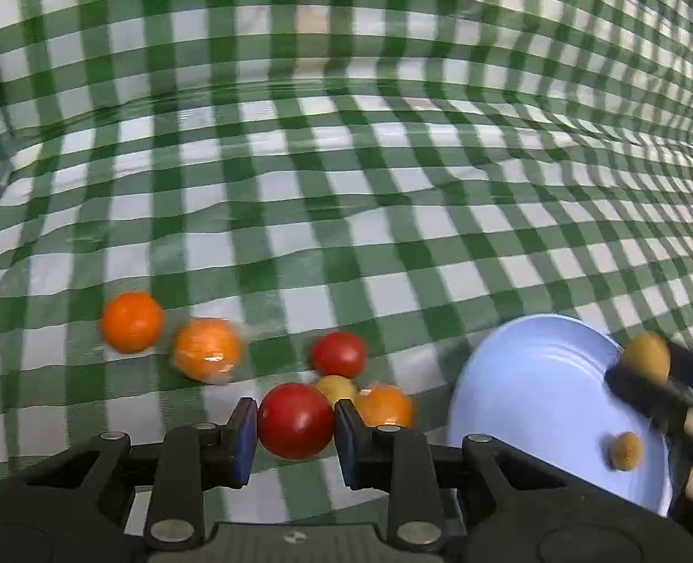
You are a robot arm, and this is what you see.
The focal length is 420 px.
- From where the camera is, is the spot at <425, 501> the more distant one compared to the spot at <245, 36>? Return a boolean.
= false
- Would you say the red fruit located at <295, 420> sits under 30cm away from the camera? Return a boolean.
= true
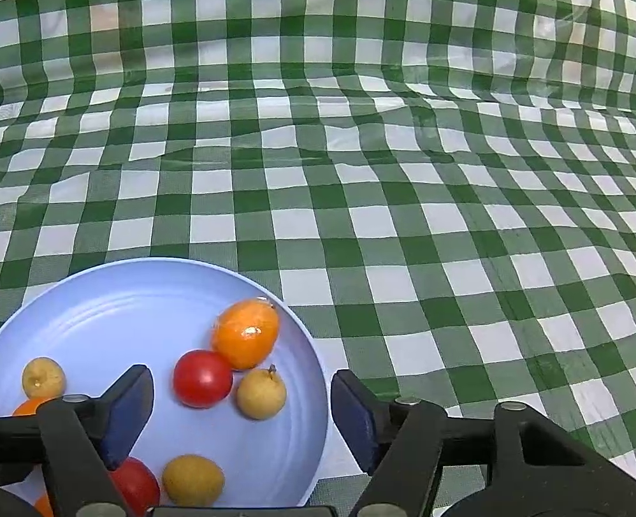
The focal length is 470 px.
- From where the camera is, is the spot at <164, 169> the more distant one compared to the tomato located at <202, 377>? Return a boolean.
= true
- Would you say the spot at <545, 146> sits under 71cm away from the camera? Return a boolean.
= true
